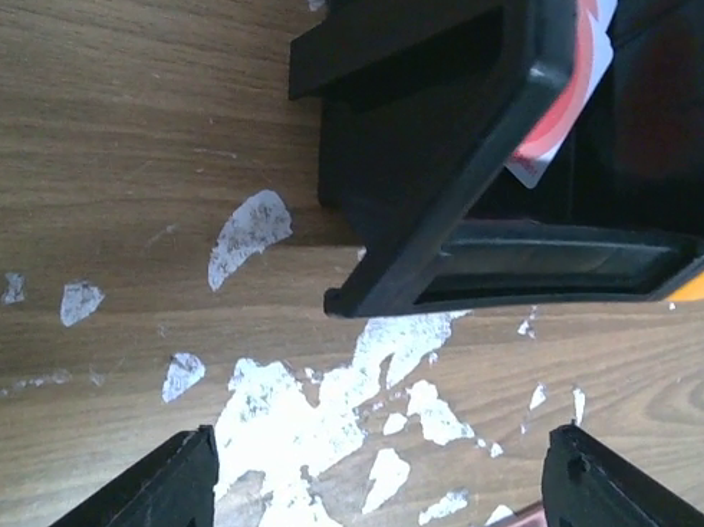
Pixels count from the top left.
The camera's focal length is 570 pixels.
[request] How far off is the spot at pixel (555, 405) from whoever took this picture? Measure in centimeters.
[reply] 19.9 cm
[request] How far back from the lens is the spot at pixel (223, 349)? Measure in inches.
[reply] 5.3 in
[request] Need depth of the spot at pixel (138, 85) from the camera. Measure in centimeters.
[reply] 12.2 cm
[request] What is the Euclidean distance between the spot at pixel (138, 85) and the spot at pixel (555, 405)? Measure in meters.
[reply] 0.167 m
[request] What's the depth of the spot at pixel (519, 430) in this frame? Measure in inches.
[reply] 7.5 in
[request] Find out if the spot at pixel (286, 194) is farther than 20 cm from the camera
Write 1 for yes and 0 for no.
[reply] 0
